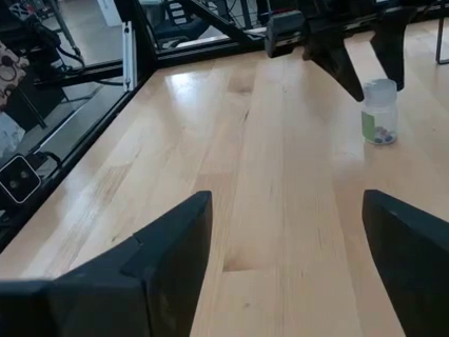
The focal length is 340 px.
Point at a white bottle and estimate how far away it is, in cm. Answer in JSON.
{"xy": [379, 108], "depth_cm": 33.9}
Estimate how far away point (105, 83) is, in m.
0.741
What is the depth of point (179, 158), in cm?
41.4
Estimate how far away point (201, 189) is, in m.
0.353
